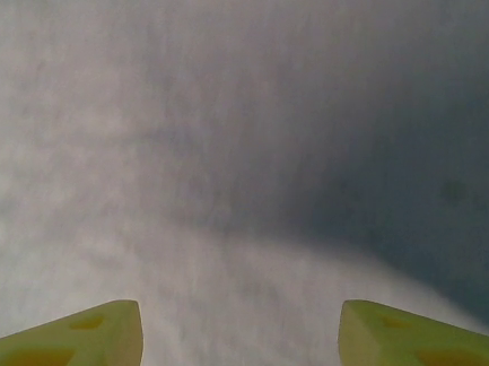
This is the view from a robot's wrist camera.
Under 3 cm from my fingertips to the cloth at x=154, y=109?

no

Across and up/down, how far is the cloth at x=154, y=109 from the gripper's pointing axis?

left by 2.6 cm, up by 2.5 cm

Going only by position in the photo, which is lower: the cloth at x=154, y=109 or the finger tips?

the finger tips

